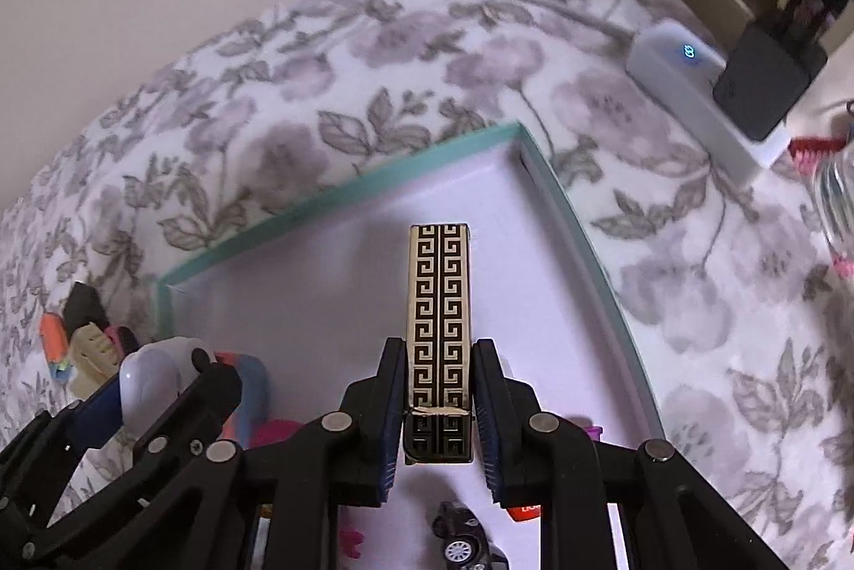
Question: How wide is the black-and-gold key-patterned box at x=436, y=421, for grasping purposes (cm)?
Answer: ~2.0 cm

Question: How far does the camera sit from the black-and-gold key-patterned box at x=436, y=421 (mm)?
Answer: ~106 mm

